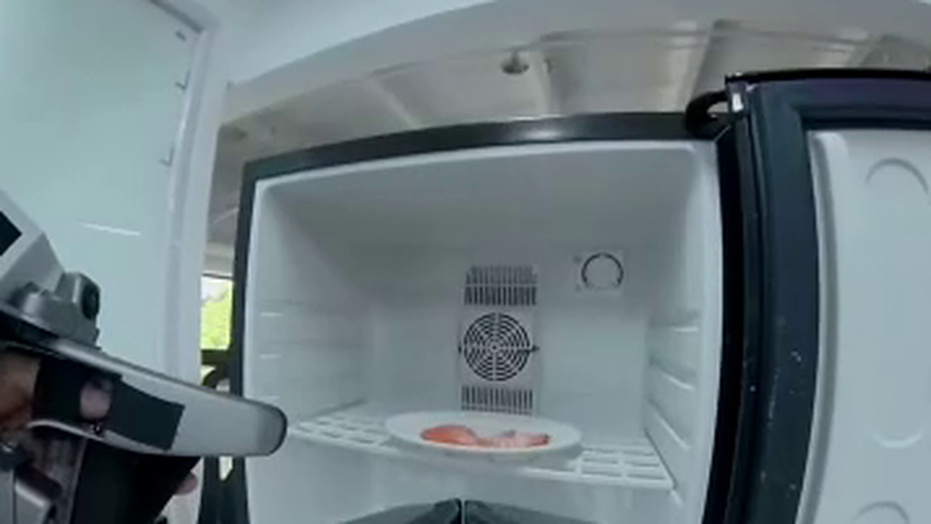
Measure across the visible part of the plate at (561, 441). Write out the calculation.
Physical size ≈ 17.1 cm
Edges: (386, 428), (579, 442)
Apparent size = sqrt((579 - 386)^2 + (442 - 428)^2) = 194 px
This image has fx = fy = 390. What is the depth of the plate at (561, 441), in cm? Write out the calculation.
Depth = focal length * physical size / apparent size = 390 * 17.1 / 194 = 34.4 cm
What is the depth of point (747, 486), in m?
0.169
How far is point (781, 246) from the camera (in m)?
0.163
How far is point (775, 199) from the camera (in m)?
0.164
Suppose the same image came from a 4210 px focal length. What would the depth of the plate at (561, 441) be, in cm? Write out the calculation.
Depth = focal length * physical size / apparent size = 4210 * 17.1 / 194 = 371.1 cm
